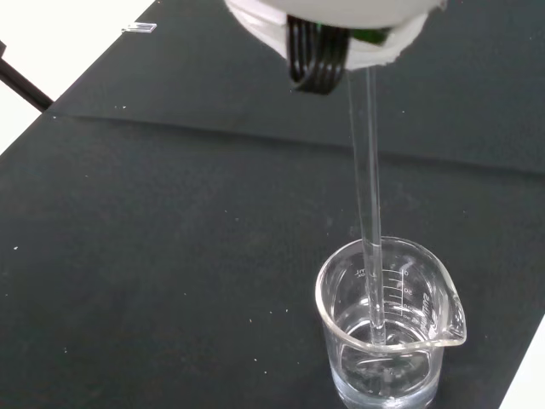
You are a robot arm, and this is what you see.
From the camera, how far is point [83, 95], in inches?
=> About 23.7in
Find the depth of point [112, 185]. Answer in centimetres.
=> About 48.8cm
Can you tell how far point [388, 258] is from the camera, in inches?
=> About 11.3in
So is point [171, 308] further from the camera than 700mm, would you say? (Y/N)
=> N
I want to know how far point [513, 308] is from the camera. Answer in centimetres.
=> About 34.4cm
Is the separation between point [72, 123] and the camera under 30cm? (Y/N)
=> N
